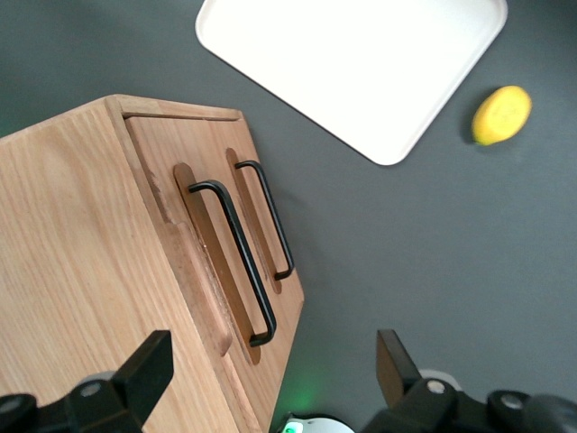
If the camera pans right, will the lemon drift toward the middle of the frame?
yes
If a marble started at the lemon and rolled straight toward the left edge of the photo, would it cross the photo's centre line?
yes
